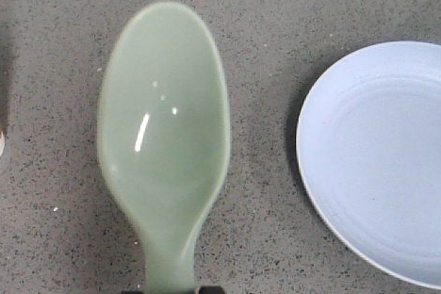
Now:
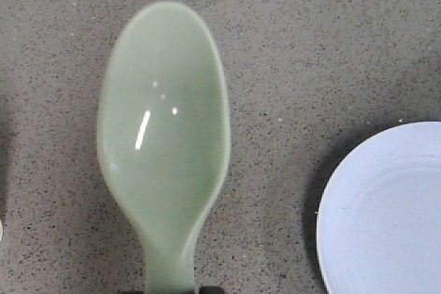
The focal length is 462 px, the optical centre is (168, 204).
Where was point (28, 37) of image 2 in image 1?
out of view
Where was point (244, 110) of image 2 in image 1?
[232, 37]
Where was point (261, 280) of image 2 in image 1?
[246, 187]
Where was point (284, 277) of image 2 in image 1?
[267, 184]
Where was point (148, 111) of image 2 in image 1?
moved
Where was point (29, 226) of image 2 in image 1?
[29, 138]
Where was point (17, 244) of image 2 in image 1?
[18, 154]
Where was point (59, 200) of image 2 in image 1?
[57, 115]
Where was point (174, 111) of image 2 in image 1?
moved
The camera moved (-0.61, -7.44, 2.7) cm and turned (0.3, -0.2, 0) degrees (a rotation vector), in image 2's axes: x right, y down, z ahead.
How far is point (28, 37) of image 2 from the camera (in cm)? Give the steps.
Same point in image 1: out of view, so can't triangulate
Estimated depth ≈ 45.3 cm
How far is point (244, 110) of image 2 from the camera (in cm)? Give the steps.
Same point in image 1: (232, 37)
Lens distortion: small
Corrected for the turn = (232, 37) rotated by (-0.3, 0.2, 0) degrees = (234, 40)
Disparity in y = 40 − 110 = -70 px
Pixels from centre = 40 − 204 = -164 px
Depth = (focal length × move down − pixels from centre × move ahead) ÷ disparity = (462 × (-7.44) − (-164) × 2.7) ÷ (-70) = (-3437.28 − (-442.8)) ÷ (-70) = -2994.48 ÷ (-70) = 42.8 cm
